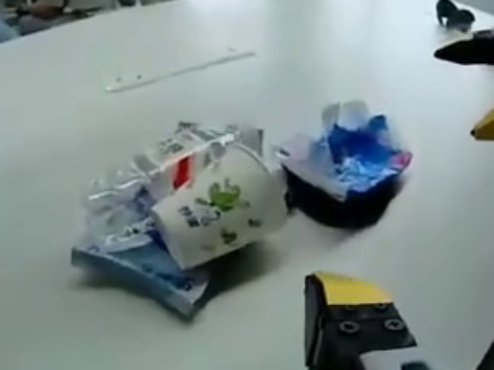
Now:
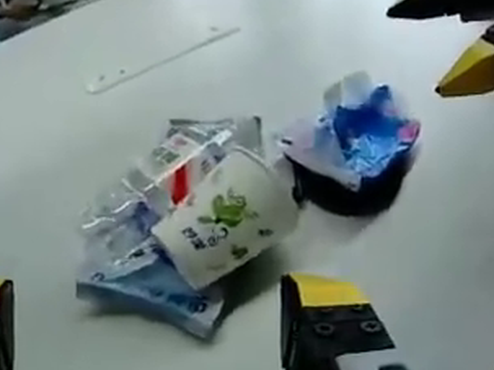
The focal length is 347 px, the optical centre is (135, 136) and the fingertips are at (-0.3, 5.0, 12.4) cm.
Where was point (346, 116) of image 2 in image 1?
[341, 135]
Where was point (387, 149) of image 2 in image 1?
[377, 171]
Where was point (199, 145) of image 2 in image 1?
[204, 142]
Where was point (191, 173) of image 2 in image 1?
[194, 163]
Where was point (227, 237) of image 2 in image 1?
[219, 219]
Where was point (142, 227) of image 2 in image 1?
[141, 208]
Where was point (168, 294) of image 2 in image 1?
[157, 272]
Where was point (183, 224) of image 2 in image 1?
[181, 203]
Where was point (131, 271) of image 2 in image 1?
[125, 248]
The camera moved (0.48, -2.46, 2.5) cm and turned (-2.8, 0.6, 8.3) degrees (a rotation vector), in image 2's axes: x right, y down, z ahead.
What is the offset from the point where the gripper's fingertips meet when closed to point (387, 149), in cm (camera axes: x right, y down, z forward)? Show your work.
Same point in image 1: (377, 171)
Lens distortion: too large to triangulate
Depth ≈ 24.6 cm
Right of the camera ≈ 22.2 cm
Down from the camera ≈ 1.1 cm
Offset = (right, down, depth) − fingertips = (22.2, 1.1, 24.6) − (-0.3, 5.0, 12.4) = (22.5, -3.9, 12.2) cm
Would the fingertips close on that exact spot? no
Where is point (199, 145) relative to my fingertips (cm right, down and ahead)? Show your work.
Same point in image 1: (204, 142)
Lens distortion: small
With the camera's turn undone = (204, 142) rotated by (2.8, -0.6, -8.3) degrees = (199, 115)
Parallax in y = 115 − 145 = -30 px
Pixels from centre = 115 − 136 = -21 px
Depth = (focal length × move down − pixels from centre × move ahead) / parallax = (347 × (-2.46) − (-21) × 2.5) / (-30) = (-853.62 − (-52.5)) / (-30) = -801.12 / (-30) = 26.7 cm
Right of the camera = (x − centre x) × depth / focal length = (199 − 135) × 26.7 / 347 = 4.9 cm
Down from the camera = (y − centre y) × depth / focal length = (145 − 136) × 26.7 / 347 = 0.7 cm
Offset = (right, down, depth) − fingertips = (4.9, 0.7, 26.7) − (-0.3, 5.0, 12.4) = (5.2, -4.3, 14.3) cm
Would the fingertips close on that exact spot? no
